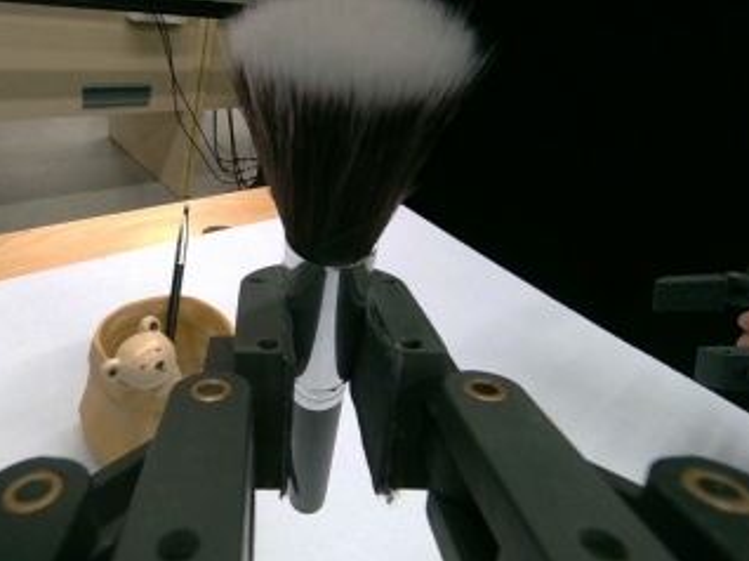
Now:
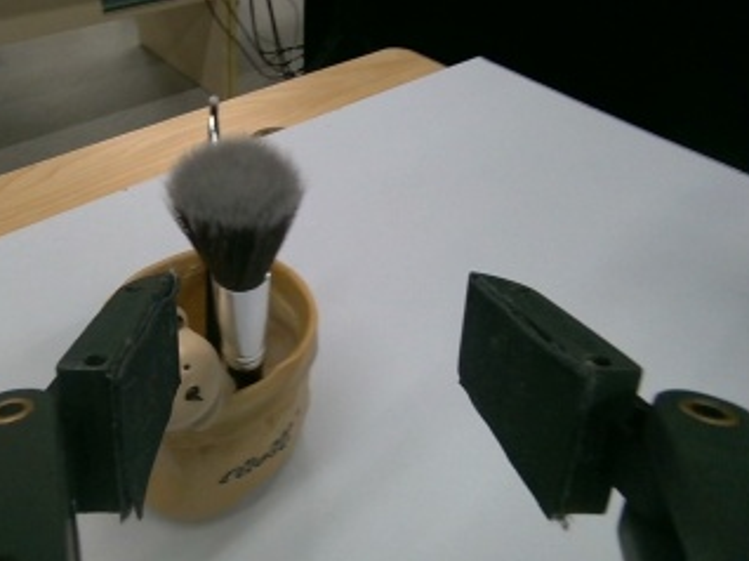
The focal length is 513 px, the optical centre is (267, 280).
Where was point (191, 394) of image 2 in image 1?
[159, 365]
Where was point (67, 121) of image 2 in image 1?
[29, 195]
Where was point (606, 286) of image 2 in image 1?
hidden
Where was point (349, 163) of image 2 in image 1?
[277, 259]
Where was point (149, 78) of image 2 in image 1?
[113, 167]
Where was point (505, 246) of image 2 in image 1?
hidden
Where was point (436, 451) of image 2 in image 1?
hidden
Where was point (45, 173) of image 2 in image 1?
[37, 237]
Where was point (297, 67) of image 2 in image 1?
[249, 176]
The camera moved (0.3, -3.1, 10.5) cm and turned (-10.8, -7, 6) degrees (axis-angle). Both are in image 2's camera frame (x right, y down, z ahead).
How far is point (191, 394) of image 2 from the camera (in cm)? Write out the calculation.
Match in image 1: (159, 365)
Lens distortion: small
With the camera's turn undone = (159, 365) rotated by (10.8, 7, -6) degrees = (228, 274)
Disparity in y = 274 − 394 = -120 px
Pixels from centre = 274 − 280 = -6 px
Depth = (focal length × move down − pixels from centre × move ahead) ÷ disparity = (513 × (-3.1) − (-6) × 10.5) ÷ (-120) = (-1590.3 − (-63)) ÷ (-120) = -1527.3 ÷ (-120) = 12.7 cm
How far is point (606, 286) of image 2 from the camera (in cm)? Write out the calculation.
Match in image 1: hidden, so can't triangulate
Depth ≈ 30.1 cm
